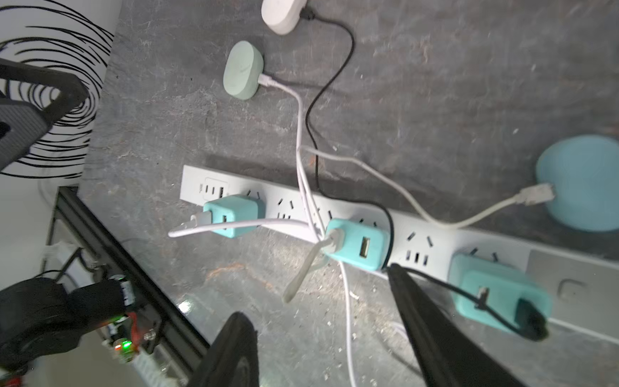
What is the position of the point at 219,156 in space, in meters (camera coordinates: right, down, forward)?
(-0.123, -0.048, 0.335)

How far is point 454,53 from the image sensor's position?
0.751ft

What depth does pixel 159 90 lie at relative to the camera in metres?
0.42

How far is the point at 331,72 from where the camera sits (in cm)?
29.0

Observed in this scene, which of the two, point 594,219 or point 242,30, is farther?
point 242,30

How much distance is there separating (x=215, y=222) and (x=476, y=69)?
287 mm

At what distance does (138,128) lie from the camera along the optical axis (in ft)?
1.40

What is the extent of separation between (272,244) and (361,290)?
0.11 meters

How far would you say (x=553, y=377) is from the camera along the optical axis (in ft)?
0.58

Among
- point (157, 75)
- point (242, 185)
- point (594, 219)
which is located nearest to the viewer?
point (594, 219)

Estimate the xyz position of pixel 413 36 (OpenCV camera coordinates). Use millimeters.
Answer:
(111, -156, 245)

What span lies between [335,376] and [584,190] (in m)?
0.24

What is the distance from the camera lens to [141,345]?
1.286 feet

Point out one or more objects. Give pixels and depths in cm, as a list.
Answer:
- teal plastic adapter (502,284): 14.4 cm

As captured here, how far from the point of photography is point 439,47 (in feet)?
0.77

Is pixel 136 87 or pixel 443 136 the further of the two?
pixel 136 87

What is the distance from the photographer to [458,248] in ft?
0.61

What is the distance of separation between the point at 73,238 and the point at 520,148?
2.364ft
